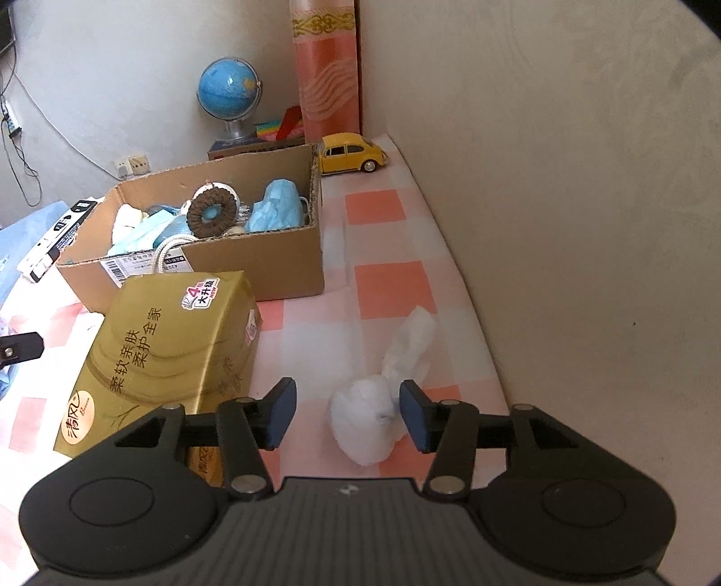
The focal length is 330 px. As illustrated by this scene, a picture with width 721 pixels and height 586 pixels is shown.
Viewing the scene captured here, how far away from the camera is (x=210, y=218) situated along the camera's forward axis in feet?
0.856

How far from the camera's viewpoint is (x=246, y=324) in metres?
0.202

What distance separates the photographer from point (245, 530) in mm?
43

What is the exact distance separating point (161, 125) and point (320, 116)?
0.752m

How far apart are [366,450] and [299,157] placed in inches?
10.26

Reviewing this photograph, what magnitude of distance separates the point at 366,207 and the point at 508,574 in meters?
0.329

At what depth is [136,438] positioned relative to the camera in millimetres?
70

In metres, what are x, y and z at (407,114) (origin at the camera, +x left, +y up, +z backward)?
(-0.071, 0.240, -0.362)

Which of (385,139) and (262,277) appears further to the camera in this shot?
(385,139)

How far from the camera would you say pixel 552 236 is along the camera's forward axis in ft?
0.455

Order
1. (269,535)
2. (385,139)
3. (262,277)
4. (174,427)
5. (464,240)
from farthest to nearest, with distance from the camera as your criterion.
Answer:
(385,139) → (464,240) → (262,277) → (174,427) → (269,535)

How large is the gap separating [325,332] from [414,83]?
292 mm

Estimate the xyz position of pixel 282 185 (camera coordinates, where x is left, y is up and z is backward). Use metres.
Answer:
(0.061, 0.113, -0.289)

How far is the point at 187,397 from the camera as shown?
5.49 inches

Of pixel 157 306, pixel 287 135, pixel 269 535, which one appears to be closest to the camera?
pixel 269 535

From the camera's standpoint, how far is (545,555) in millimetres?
34

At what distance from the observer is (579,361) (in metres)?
0.124

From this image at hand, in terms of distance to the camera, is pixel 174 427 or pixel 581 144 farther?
pixel 581 144

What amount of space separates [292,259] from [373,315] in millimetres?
70

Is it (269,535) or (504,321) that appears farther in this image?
(504,321)

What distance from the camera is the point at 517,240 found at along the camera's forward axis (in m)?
0.174

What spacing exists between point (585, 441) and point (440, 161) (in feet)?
0.905

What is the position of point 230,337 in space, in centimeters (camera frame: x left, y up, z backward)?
(6.5, -1.6, -17.8)
